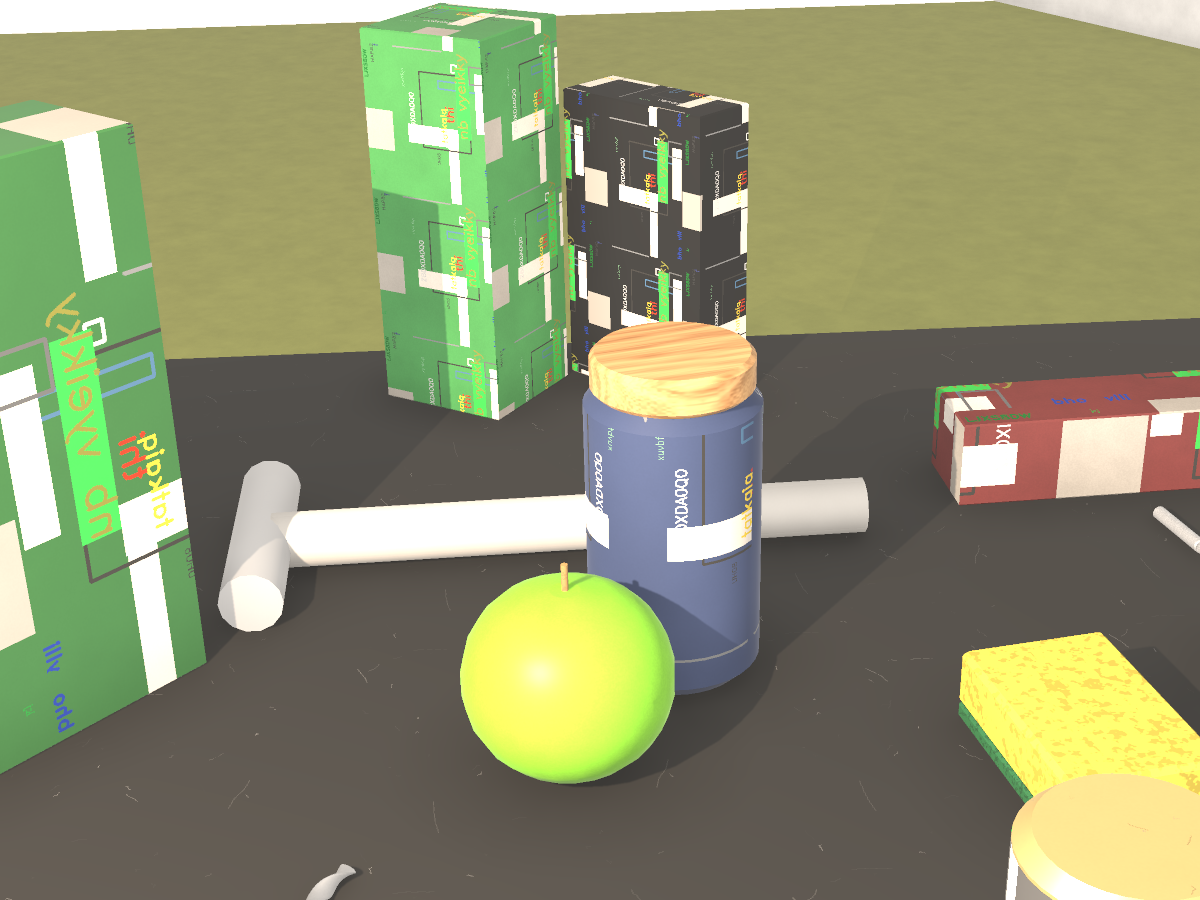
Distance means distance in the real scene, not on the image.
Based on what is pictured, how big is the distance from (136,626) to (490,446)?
0.26m

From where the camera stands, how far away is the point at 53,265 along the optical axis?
0.61m

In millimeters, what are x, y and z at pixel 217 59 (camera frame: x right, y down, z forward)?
(-997, -1018, 4623)

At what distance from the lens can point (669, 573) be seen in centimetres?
65.7

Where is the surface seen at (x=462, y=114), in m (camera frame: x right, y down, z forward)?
(-0.067, -0.163, 0.863)

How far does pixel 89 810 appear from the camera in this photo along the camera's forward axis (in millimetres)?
628

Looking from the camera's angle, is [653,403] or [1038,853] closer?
[1038,853]

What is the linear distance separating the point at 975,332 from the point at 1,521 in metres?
0.59

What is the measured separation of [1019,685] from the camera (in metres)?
0.64

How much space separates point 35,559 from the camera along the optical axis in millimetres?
636

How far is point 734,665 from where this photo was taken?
0.68m

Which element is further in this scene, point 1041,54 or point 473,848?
point 1041,54

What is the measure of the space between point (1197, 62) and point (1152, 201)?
3.900 ft

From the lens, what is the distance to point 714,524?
652 mm

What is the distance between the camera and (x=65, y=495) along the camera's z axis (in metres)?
0.64

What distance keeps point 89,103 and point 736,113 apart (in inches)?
143.54

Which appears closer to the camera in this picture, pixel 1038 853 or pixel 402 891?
pixel 1038 853

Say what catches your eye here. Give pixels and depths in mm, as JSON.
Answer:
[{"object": "sponge", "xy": [1072, 715], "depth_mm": 618}, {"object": "box", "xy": [653, 208], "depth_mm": 900}]
